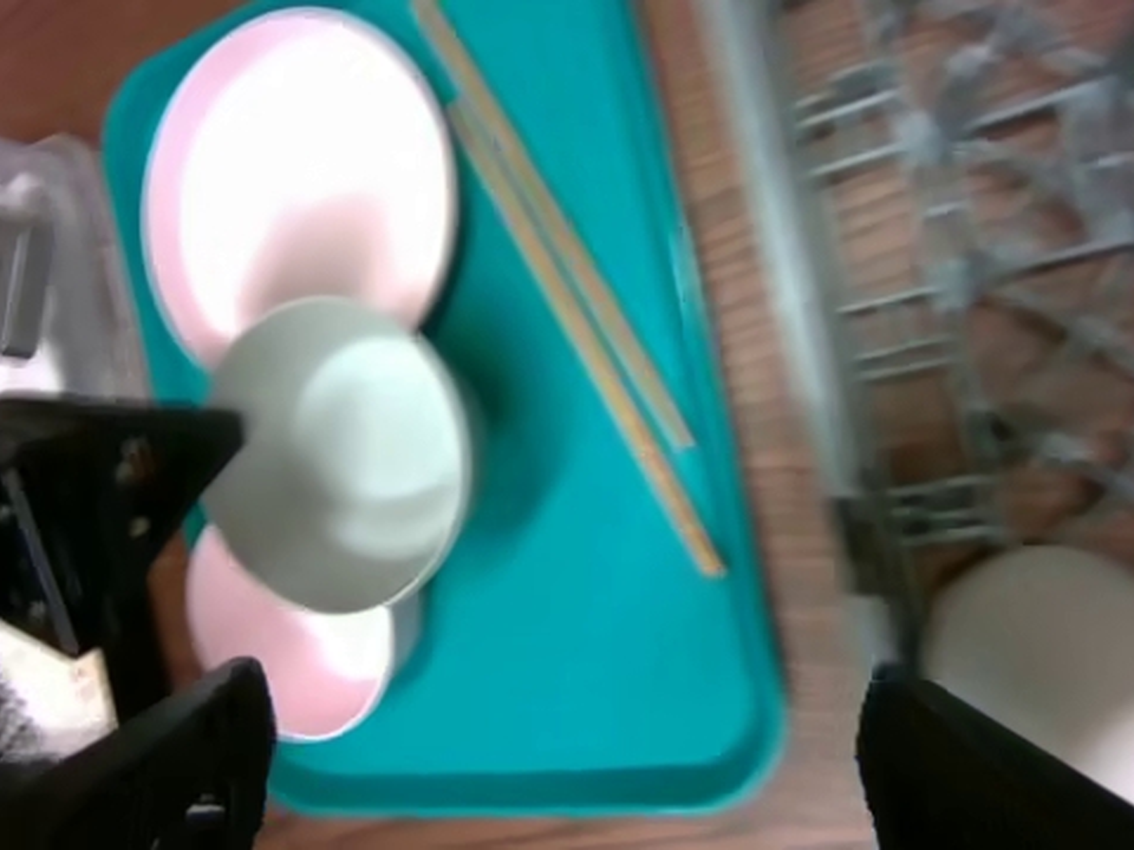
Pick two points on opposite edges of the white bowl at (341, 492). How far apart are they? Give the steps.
Actual span ≈ 12.0 cm
Opposite edges: (333, 613), (347, 301)
Span in pixels = sqrt((347 - 333)^2 + (613 - 301)^2) = 312 px
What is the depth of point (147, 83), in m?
0.41
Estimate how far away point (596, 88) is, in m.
0.33
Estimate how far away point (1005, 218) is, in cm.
27.0
